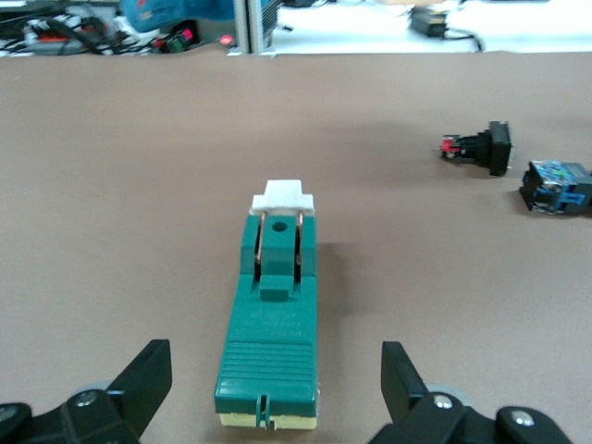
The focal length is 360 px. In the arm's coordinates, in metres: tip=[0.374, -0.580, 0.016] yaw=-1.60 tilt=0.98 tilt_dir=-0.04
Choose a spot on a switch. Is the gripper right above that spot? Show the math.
Switch: at (273, 324)
Where the gripper would land: (276, 361)
Offset right in the image ~ -0.002 m
Offset up in the image ~ 0.014 m
Image right, in the arm's axes = (cos(yaw), sin(yaw)) = (cos(-1.60), sin(-1.60)) = (-0.029, -1.000)
Image up, in the arm's axes = (-sin(yaw), cos(yaw)) = (1.000, -0.029)
Move = offset right * image right + offset up * image up = -0.002 * (-0.029, -1.000) + 0.014 * (1.000, -0.029) = (0.014, 0.002) m
New position = tip + move = (0.374, -0.580) + (0.014, 0.002) = (0.388, -0.578) m
Length of the move = sqrt(0.014**2 + 0.002**2) = 0.014 m
Lined up (within 0.02 m)? 0.014 < 0.02, so yes
